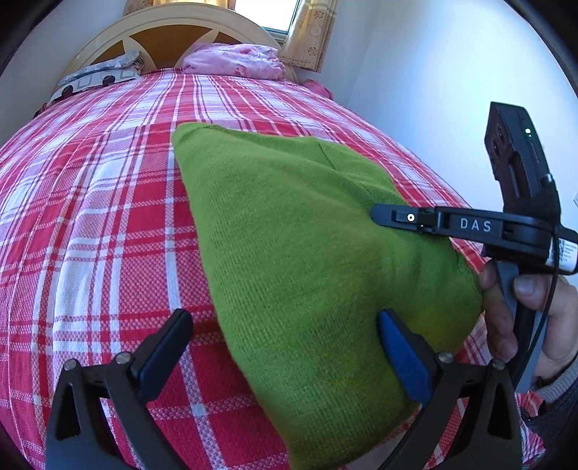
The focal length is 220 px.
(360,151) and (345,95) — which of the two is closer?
(360,151)

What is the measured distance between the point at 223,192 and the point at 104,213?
0.389 ft

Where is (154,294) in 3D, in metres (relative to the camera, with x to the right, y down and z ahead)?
(-0.076, 0.028, 0.113)

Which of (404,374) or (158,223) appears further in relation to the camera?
(158,223)

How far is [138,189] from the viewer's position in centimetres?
17.1

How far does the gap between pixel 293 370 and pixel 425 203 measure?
0.34 meters

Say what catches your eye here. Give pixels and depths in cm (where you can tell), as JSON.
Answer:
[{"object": "headboard", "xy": [173, 32]}, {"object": "green knit garment", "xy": [296, 253], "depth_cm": 10.7}, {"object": "patterned pillow", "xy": [97, 73]}]

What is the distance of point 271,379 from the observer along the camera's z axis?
0.258 ft

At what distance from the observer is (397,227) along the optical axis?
0.15 m

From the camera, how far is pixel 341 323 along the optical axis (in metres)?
0.09

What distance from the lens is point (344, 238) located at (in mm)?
123

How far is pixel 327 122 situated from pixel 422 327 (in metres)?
0.49

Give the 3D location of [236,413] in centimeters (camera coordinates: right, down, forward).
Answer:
(-2.2, 7.8, 8.1)

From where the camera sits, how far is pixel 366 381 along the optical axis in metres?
0.08

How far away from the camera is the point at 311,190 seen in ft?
0.48

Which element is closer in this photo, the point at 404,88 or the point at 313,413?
the point at 313,413

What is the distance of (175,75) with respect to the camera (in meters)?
0.72

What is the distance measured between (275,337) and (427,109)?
1653 millimetres
